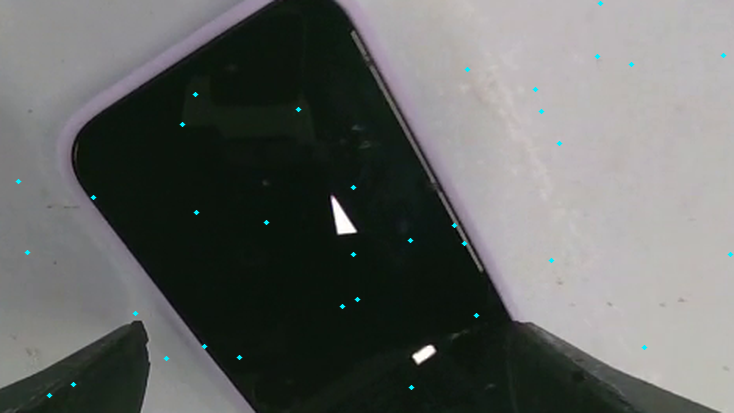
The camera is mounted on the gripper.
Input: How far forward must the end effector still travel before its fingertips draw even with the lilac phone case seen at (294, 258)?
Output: 13 millimetres
